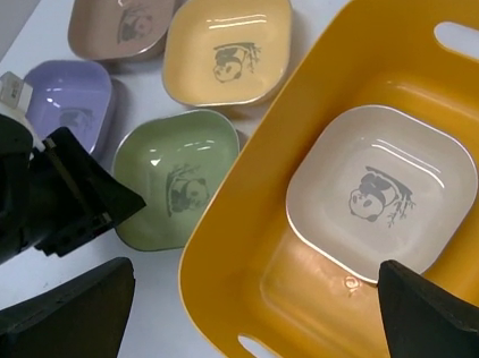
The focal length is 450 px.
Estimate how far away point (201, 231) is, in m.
0.339
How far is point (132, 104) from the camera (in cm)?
52.9
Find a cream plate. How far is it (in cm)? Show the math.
Position in the image: (383, 189)
Opposite edges: (335, 262), (426, 125)
Size in the image = √((426 − 335)² + (262 − 125)²) = 164 px
Real size ≈ 14.2 cm
Distance = focal length × real size / size in the image = 450 × 14.2 / 164 = 39.0 cm
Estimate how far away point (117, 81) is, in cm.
54.5
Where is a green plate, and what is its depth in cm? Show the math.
Position in the image: (174, 159)
Opposite edges: (125, 241), (202, 110)
Size in the image = √((202 − 125)² + (241 − 110)²) = 152 px
Real size ≈ 15.6 cm
Distance = focal length × real size / size in the image = 450 × 15.6 / 152 = 46.2 cm
